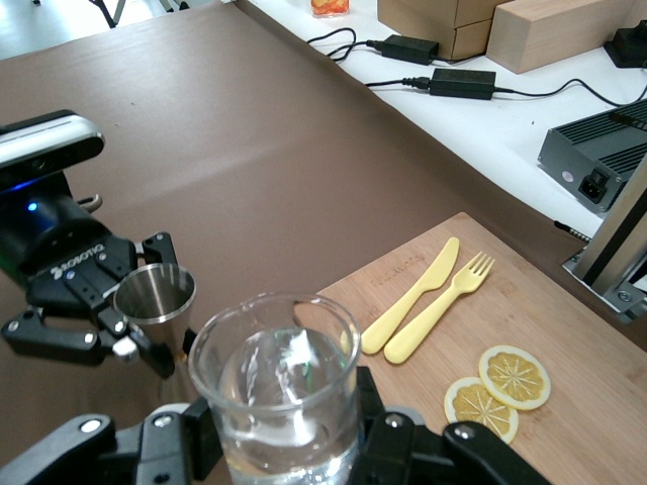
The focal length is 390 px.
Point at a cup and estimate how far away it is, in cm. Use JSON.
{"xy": [273, 361], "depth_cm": 14.5}
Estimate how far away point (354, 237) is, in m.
0.49
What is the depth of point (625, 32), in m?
0.71
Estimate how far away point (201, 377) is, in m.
0.12
